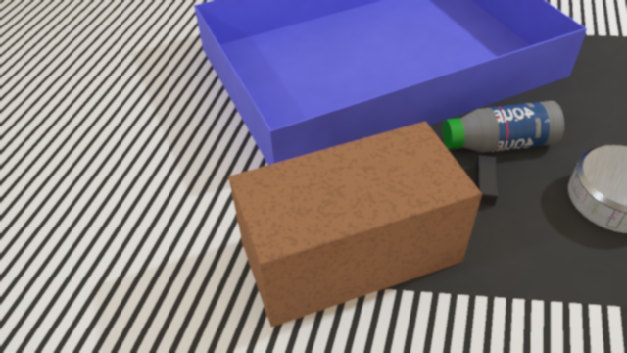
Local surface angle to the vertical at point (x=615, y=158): 90 degrees
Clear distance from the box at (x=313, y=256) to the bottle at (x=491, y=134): 6 centimeters
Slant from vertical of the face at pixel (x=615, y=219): 0 degrees
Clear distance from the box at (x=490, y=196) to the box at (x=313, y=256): 5 centimeters
